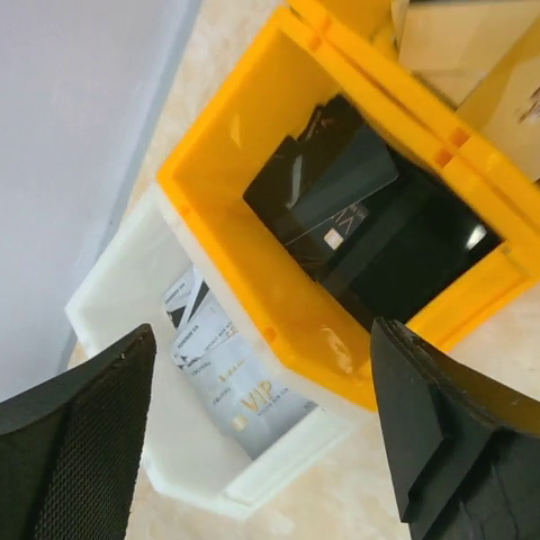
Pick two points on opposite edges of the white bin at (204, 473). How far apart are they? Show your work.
Physical size ~ 18.5 cm
Edges: (93, 268), (290, 481)
Apparent size = sqrt((290 - 93)**2 + (481 - 268)**2) = 290 px
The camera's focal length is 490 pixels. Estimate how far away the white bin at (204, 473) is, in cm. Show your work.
Distance = focal length * physical size / apparent size = 490 * 18.5 / 290 = 31.3 cm
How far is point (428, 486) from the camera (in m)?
0.10
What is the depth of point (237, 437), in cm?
33.1
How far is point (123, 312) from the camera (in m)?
0.35
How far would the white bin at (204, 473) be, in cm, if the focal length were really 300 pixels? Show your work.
Distance = focal length * physical size / apparent size = 300 * 18.5 / 290 = 19.1 cm
